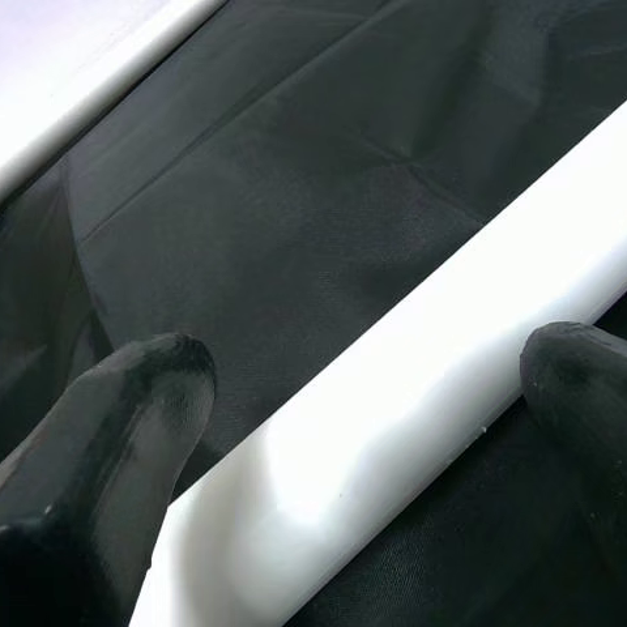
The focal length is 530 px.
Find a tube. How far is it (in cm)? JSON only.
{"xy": [259, 534], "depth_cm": 10.3}
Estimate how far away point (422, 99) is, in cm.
19.4
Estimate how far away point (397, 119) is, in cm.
19.4
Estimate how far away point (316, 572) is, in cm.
10.7
